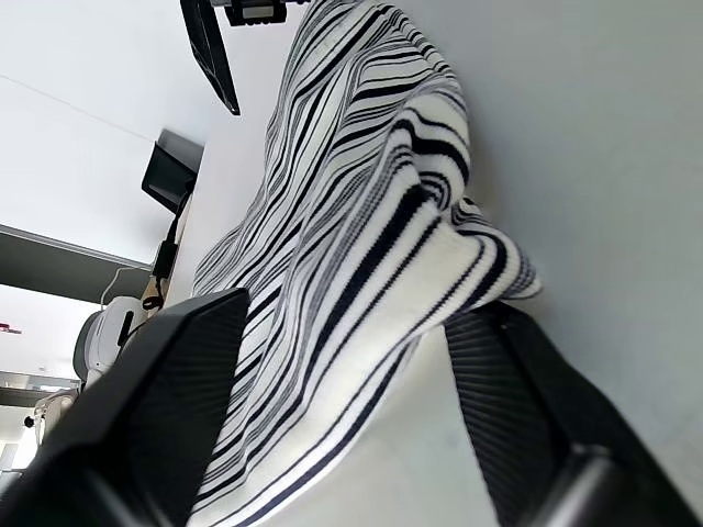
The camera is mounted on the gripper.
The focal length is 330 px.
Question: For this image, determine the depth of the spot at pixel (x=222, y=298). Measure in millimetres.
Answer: 84

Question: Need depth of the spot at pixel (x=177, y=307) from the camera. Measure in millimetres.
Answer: 76

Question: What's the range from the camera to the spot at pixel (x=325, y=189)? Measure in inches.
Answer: 6.5

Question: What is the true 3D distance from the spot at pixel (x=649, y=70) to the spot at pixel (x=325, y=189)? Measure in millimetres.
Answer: 122

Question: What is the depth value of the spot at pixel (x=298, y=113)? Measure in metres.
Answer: 0.226

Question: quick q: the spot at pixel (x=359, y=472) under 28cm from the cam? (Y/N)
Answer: Y

